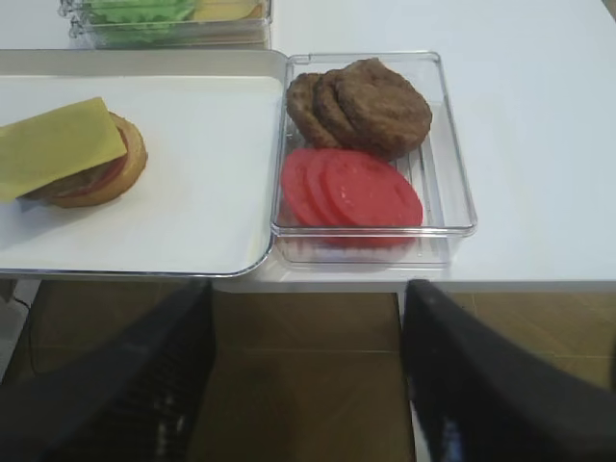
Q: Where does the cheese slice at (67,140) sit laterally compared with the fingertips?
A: For the cheese slice at (67,140): 185 millimeters left.
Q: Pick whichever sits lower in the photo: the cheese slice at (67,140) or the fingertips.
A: The fingertips are lower in the photo.
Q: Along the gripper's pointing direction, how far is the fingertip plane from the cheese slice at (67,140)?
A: 257 millimeters from the fingertips.
